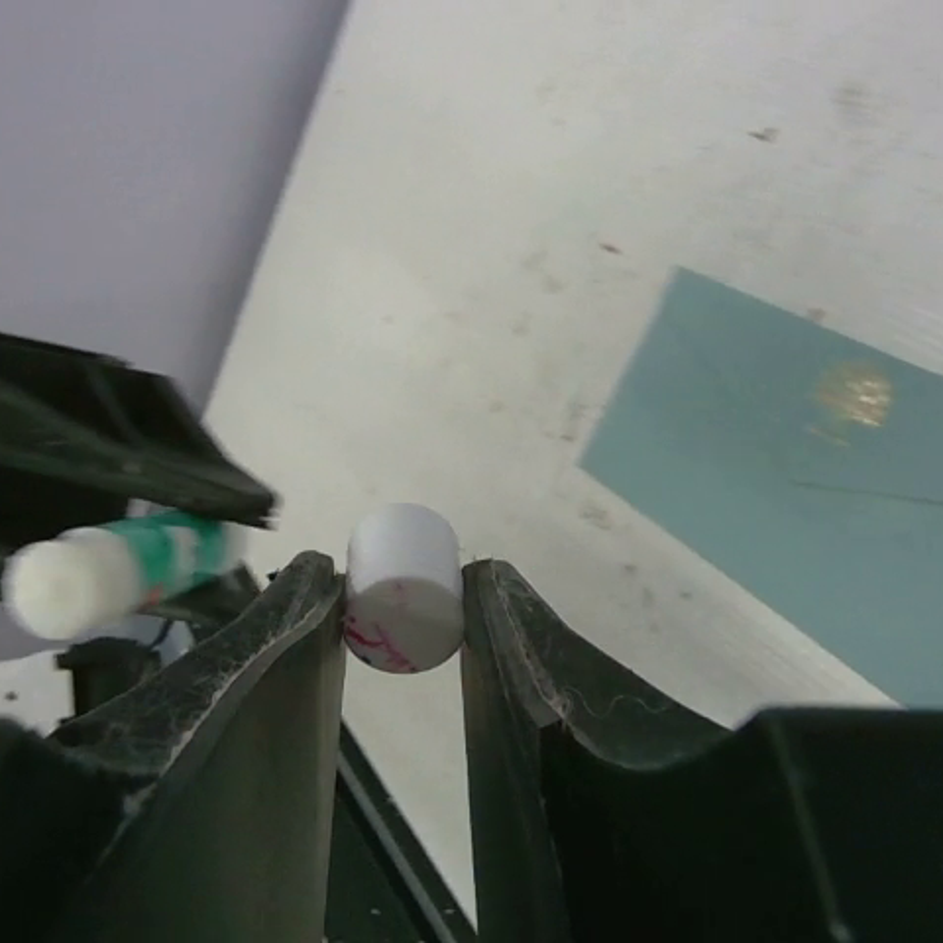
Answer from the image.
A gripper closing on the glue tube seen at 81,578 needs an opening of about 0.7 inches.
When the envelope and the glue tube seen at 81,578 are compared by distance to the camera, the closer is the glue tube.
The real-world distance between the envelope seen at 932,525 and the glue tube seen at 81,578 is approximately 11.5 inches.
